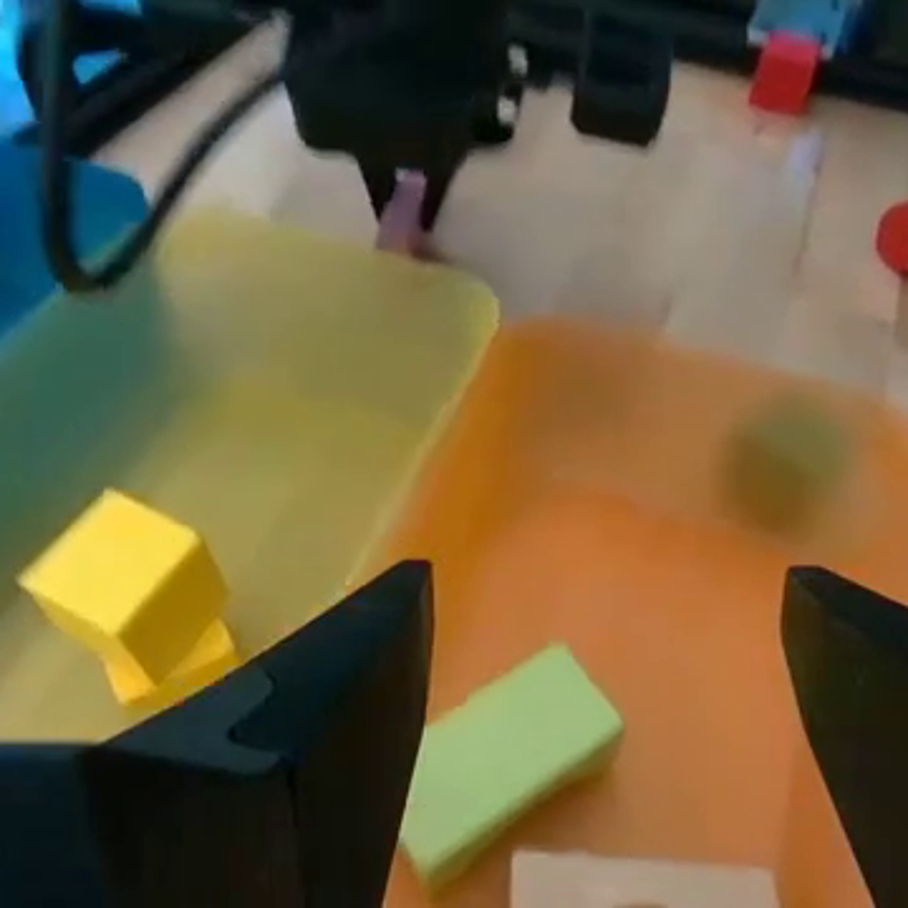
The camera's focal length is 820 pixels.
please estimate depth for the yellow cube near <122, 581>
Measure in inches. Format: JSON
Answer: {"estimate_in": 7.4}
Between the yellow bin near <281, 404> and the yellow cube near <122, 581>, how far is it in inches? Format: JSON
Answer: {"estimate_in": 5.0}
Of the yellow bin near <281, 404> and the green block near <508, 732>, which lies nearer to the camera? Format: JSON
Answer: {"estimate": "green block"}
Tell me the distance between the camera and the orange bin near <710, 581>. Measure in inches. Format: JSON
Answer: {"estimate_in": 10.5}
